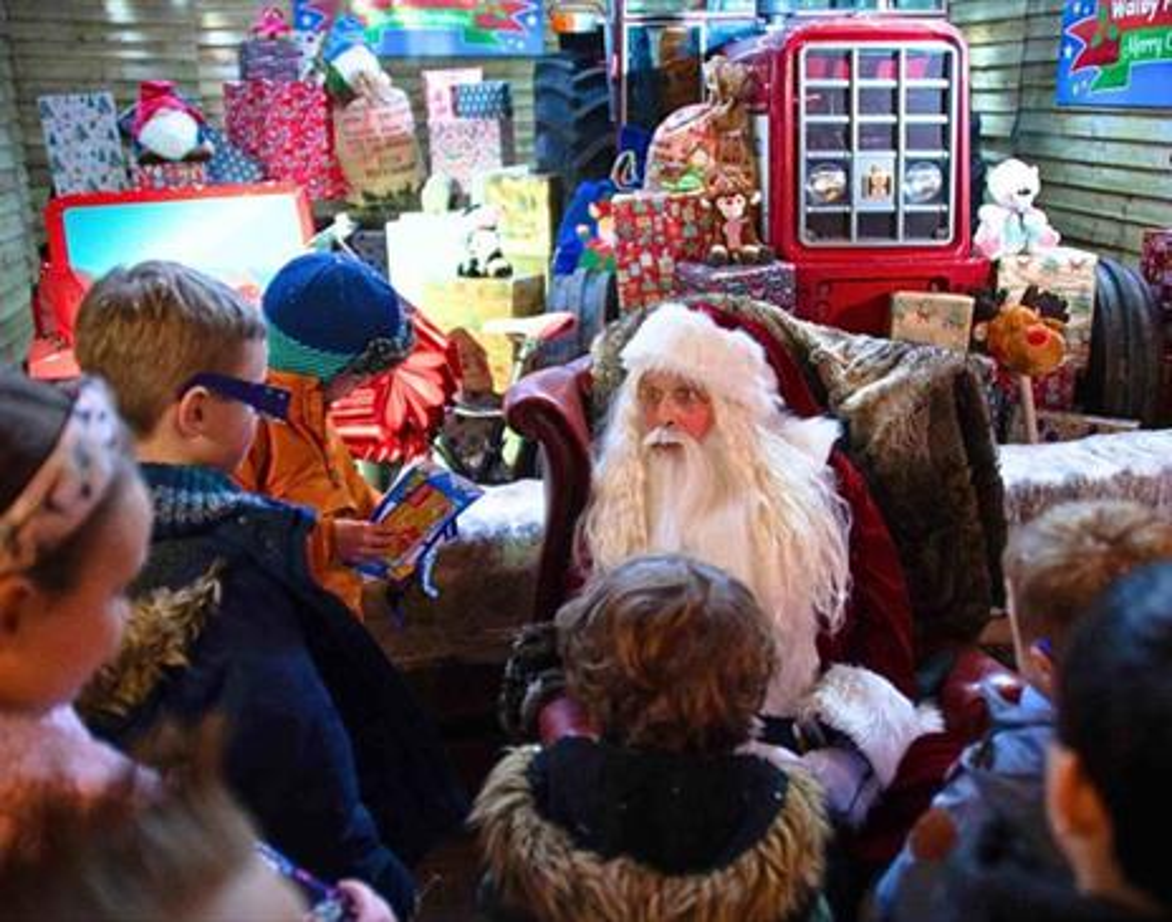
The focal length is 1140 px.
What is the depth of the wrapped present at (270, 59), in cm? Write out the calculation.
Endpoints: (238, 59), (301, 59)
Physical size ≈ 33.5 cm
Size in the image = 301 - 238 = 63 px
Distance from the camera = focal length * physical size / size in the image = 1140 * 33.5 / 63 = 606.2 cm
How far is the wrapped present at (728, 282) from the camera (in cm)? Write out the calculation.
Endpoints: (675, 270), (796, 287)
Physical size ≈ 36.7 cm
Size in the image = sqrt((796 - 675)^2 + (287 - 270)^2) = 122 px
Distance from the camera = focal length * physical size / size in the image = 1140 * 36.7 / 122 = 342.9 cm
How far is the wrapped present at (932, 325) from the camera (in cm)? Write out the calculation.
Endpoints: (890, 322), (973, 322)
Physical size ≈ 25.2 cm
Size in the image = 973 - 890 = 83 px
Distance from the camera = focal length * physical size / size in the image = 1140 * 25.2 / 83 = 346.1 cm
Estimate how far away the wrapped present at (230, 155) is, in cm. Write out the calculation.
Endpoints: (207, 173), (263, 173)
Physical size ≈ 28.4 cm
Size in the image = 263 - 207 = 56 px
Distance from the camera = focal length * physical size / size in the image = 1140 * 28.4 / 56 = 578.1 cm
